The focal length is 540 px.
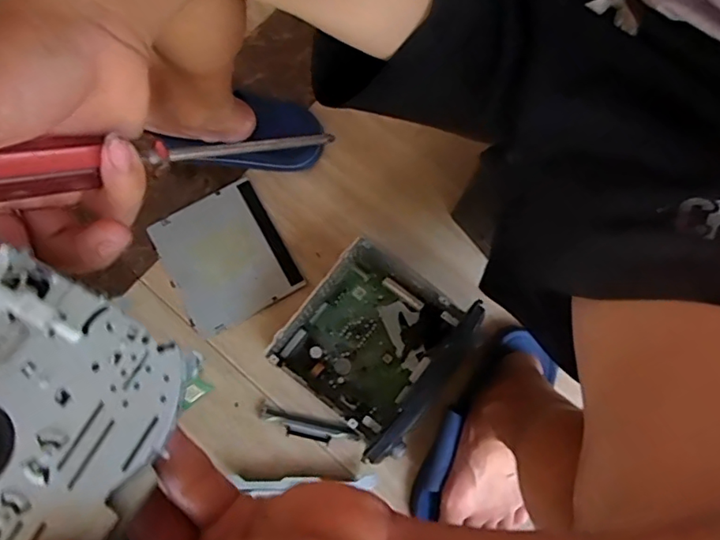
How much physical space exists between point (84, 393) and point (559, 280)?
361mm

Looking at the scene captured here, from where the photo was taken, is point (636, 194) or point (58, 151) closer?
point (58, 151)

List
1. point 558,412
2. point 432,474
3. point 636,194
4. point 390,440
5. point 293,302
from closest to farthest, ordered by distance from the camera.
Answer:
point 636,194, point 558,412, point 390,440, point 432,474, point 293,302

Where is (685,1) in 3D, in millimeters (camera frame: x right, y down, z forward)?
(205, -169, 339)

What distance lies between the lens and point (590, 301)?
1.285 ft

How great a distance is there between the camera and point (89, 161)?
0.740 feet

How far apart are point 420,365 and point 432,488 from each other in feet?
0.47

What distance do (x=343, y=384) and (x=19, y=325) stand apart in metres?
0.50

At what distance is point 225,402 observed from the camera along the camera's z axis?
68.1 centimetres

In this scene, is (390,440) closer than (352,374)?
Yes

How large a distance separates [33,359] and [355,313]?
53.2 centimetres

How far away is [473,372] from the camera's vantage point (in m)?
0.68

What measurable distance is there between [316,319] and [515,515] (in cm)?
32.7

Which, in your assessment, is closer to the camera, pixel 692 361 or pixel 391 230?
pixel 692 361

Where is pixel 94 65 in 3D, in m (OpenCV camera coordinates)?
(-0.107, -0.083, 0.217)

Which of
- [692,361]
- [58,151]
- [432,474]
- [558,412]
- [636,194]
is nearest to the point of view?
[58,151]

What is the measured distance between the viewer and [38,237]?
9.01 inches

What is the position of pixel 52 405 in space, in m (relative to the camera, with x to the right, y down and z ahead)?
(-0.105, 0.046, 0.184)

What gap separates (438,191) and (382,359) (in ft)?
0.80

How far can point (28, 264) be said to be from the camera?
202mm

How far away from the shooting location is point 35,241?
227 millimetres

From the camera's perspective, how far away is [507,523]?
2.014 ft

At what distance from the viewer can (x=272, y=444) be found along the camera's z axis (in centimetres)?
66.3
